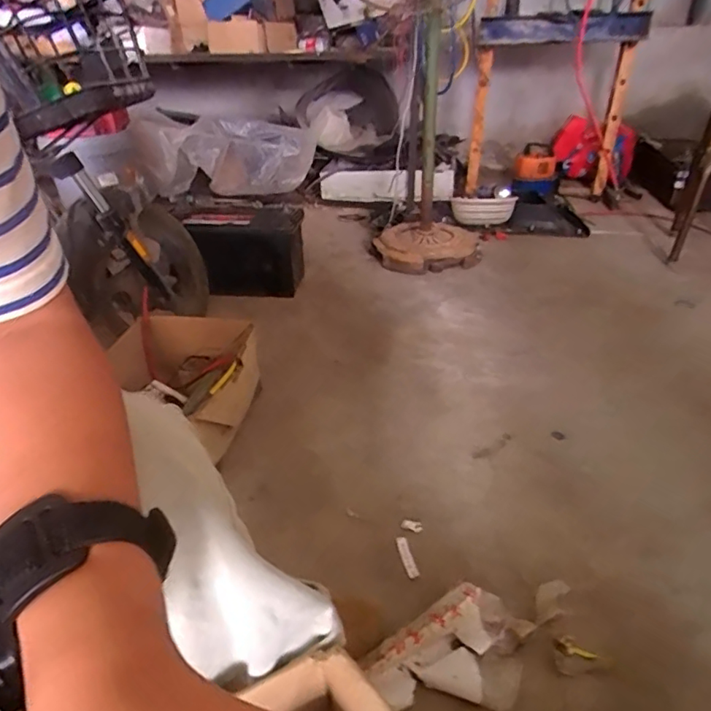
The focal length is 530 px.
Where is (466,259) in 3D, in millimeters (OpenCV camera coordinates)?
(356, -307, 1686)

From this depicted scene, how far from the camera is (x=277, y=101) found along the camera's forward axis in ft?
8.512

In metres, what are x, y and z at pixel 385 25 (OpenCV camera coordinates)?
(0.130, -1.454, 2.322)

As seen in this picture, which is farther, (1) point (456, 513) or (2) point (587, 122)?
(2) point (587, 122)

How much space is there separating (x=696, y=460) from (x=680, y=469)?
0.039 m

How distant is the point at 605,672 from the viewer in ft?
2.103

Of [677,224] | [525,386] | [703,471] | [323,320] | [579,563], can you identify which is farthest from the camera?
[677,224]

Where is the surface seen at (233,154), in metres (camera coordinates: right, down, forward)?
(-0.500, -0.822, 2.157)

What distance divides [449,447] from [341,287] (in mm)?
772

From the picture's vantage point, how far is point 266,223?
145.9 cm

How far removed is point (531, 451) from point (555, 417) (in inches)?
4.76

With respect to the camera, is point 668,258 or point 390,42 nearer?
point 668,258

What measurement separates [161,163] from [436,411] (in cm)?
161.4

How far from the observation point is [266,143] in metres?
2.149

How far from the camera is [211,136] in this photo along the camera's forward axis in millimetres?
2040

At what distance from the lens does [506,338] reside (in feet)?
4.278

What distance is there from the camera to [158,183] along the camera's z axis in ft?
6.829

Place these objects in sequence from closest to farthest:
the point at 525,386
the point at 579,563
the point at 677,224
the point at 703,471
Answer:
the point at 579,563 → the point at 703,471 → the point at 525,386 → the point at 677,224

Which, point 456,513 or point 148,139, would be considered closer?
point 456,513

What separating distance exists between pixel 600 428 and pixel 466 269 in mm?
797

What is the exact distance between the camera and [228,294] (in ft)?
4.984

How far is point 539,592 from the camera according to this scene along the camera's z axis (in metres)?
0.696

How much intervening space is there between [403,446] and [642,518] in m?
0.400
